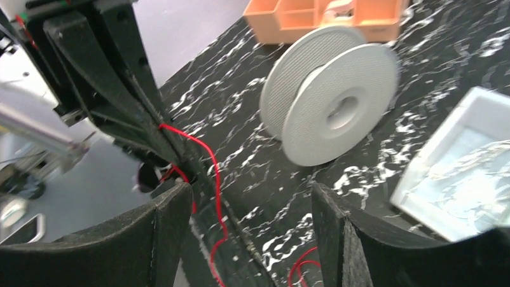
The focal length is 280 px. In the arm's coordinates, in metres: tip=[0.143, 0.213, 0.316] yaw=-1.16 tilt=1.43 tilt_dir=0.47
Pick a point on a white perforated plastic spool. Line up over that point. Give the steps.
White perforated plastic spool: at (317, 48)
Going straight down, the gripper lands at: (344, 269)
Gap right in the picture ≈ 0.034 m (measured parallel to the ground, though from here the point appears left of the landing spot)
Gap up in the picture ≈ 0.248 m
Picture right, in the arm's axes = (cos(yaw), sin(yaw)) = (cos(-1.16), sin(-1.16)) = (0.399, -0.917)
Picture up, in the arm's axes = (-sin(yaw), cos(yaw)) = (0.917, 0.399)
Move = gap right · picture right + gap up · picture up = 0.034 · (0.399, -0.917) + 0.248 · (0.917, 0.399) = (0.241, 0.068) m
New position = tip + move = (0.143, 0.213) + (0.241, 0.068) = (0.384, 0.281) m
Distance to move = √(0.241² + 0.068²) = 0.250 m
Lined up to begin with (within 0.02 m)? 0.250 ≥ 0.02, so no
